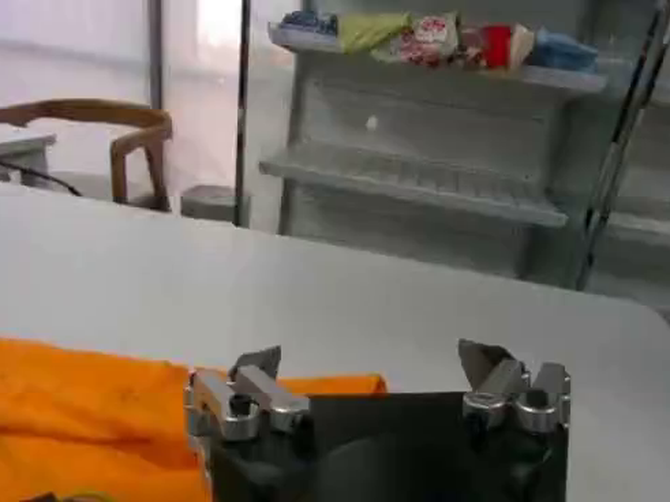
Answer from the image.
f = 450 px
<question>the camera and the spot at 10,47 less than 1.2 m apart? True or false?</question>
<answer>False.</answer>
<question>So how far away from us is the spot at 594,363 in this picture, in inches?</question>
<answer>17.2 in.</answer>
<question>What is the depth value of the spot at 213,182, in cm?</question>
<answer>208.4 cm.</answer>
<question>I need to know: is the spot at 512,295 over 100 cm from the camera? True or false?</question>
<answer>False.</answer>
